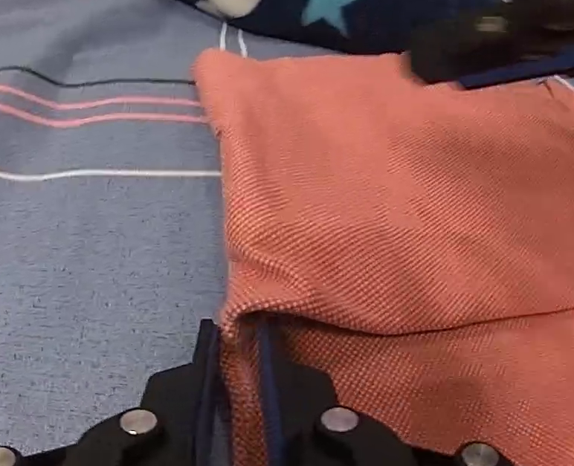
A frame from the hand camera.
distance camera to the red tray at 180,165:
no red tray in this image
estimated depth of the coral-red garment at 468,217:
170 millimeters
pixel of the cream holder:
not in view
